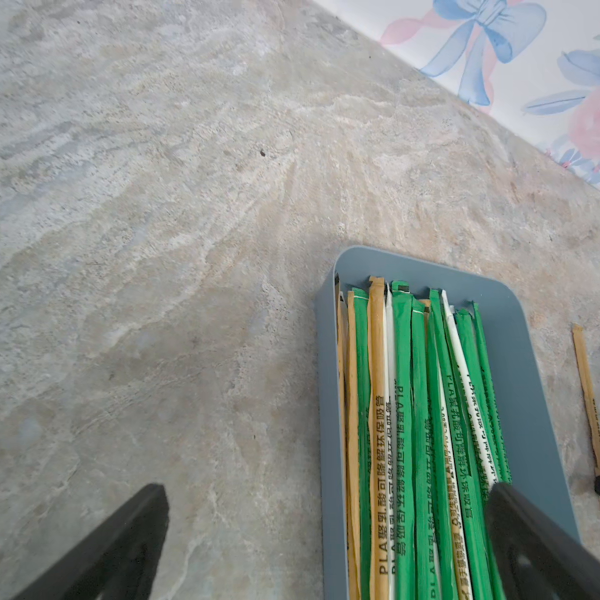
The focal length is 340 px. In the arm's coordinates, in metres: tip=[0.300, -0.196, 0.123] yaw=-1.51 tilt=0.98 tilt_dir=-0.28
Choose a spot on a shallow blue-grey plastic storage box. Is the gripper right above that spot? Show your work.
Shallow blue-grey plastic storage box: at (528, 436)
Where the gripper would land: (241, 482)
Offset right in the picture ≈ 0.215 m
Offset up in the picture ≈ 0.028 m
Picture right, in the arm's axes = (cos(yaw), sin(yaw)) = (cos(-1.51), sin(-1.51)) = (0.061, -0.998)
Picture up, in the arm's axes = (-sin(yaw), cos(yaw)) = (0.998, 0.061)
Move = offset right × picture right + offset up × picture up = 0.215 × (0.061, -0.998) + 0.028 × (0.998, 0.061) = (0.041, -0.213) m
Target = tip + move = (0.300, -0.196) + (0.041, -0.213) = (0.341, -0.409) m
Length of the move = √(0.041² + (-0.213)²) = 0.217 m
Lined up (within 0.02 m)? 0.217 ≥ 0.02, so no
